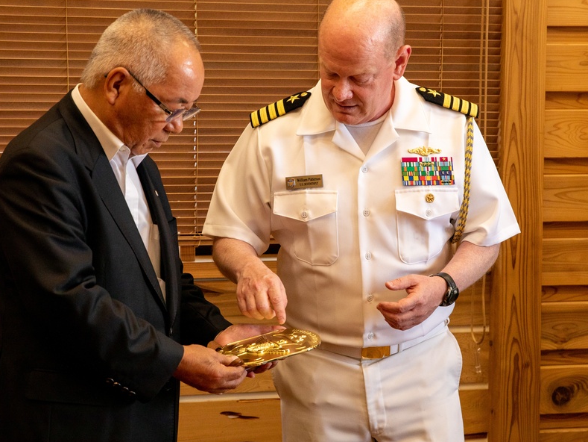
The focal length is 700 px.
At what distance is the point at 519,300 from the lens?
2620mm

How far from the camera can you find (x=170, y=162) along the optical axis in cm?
250

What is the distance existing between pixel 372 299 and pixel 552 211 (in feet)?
3.84

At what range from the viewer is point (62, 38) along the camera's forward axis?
2391mm

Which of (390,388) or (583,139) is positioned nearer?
(390,388)

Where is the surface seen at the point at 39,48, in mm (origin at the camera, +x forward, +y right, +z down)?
(2382, -879, -595)

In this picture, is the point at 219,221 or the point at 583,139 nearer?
the point at 219,221

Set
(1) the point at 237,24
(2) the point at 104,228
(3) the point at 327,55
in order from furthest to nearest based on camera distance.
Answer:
(1) the point at 237,24 → (3) the point at 327,55 → (2) the point at 104,228

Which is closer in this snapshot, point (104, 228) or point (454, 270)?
point (104, 228)

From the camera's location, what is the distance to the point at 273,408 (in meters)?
2.61

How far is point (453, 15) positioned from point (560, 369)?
1398 mm

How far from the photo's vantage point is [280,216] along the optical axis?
6.01 ft

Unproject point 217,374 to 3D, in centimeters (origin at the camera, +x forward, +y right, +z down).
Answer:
(148, -16, 33)

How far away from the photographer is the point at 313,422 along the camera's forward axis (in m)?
1.79

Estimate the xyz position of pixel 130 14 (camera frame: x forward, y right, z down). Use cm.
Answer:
(146, -34, -43)

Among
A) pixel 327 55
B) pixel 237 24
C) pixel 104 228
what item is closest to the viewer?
pixel 104 228

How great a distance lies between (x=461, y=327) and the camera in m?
2.69

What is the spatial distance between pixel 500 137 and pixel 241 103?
3.16 feet

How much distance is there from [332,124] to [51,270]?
33.4 inches

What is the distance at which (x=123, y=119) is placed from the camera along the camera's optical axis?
147 centimetres

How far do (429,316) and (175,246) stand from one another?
67 cm

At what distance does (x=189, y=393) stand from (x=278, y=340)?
3.40ft

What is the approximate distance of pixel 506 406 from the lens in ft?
8.70
